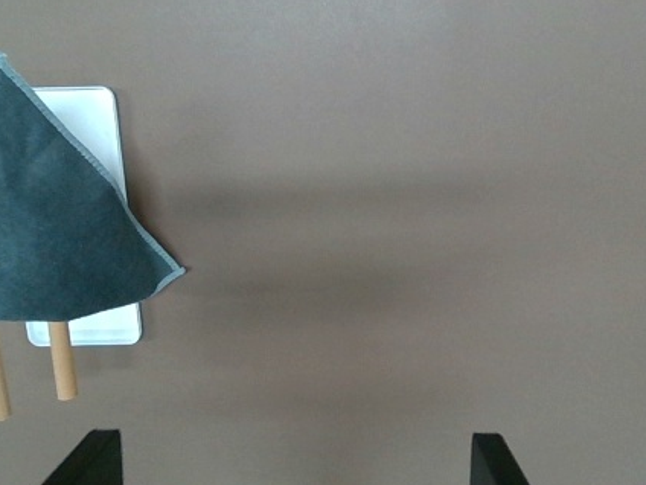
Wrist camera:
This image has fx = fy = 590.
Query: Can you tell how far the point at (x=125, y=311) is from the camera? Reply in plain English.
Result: The camera is 56.9 centimetres from the point at (x=125, y=311).
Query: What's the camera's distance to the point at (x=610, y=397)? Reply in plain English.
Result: 60.0 centimetres.
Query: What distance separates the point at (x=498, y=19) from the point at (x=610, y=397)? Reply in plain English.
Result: 39.2 centimetres or so.
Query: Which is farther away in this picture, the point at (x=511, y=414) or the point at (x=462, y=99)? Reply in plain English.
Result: The point at (x=511, y=414) is further.
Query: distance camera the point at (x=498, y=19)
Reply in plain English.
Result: The depth is 49.5 centimetres.
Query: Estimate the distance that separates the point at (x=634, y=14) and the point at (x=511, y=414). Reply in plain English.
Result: That's roughly 39.6 centimetres.
